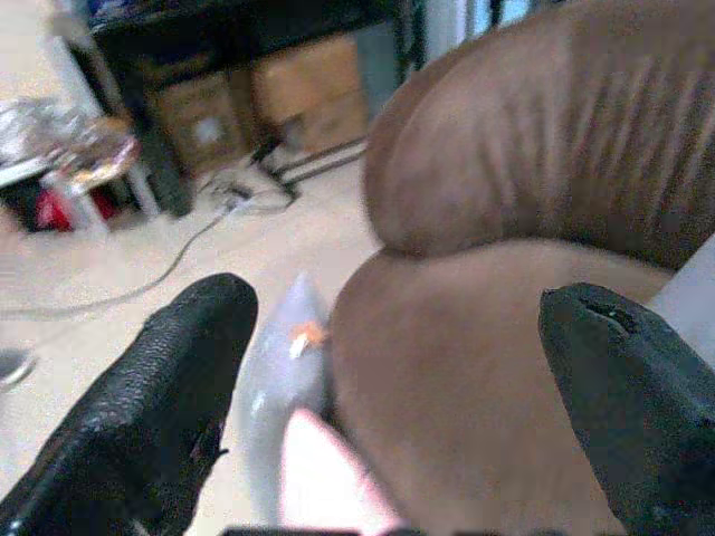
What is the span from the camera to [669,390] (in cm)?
6.4

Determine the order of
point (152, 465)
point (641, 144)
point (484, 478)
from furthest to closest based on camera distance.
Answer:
point (641, 144)
point (484, 478)
point (152, 465)

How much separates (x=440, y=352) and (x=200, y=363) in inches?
20.99

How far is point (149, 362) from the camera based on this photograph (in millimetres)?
66

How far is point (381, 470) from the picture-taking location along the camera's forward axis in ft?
1.730

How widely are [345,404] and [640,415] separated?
1.833 ft

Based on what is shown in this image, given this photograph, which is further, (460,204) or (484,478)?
(460,204)

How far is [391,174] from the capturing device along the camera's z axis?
702 mm

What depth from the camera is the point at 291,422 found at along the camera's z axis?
0.596 m

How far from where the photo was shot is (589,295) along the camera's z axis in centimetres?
9.0

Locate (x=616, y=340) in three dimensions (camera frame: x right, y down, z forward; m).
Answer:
(0.042, 0.012, 0.075)

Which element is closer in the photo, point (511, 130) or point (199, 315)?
point (199, 315)

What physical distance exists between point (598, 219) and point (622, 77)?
20.8cm

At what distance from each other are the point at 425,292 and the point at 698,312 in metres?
0.337

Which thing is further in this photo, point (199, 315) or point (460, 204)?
point (460, 204)

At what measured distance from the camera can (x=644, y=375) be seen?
68 mm

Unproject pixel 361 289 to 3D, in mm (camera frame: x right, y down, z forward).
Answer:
(-2, 35, 742)

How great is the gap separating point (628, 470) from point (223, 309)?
0.074 meters

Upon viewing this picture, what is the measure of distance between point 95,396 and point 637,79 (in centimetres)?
76.9

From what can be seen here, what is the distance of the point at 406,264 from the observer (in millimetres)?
769

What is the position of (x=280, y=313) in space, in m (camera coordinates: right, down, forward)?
(-0.132, 0.072, 0.733)

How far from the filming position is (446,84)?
69.1cm

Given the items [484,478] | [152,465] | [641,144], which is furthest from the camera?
[641,144]
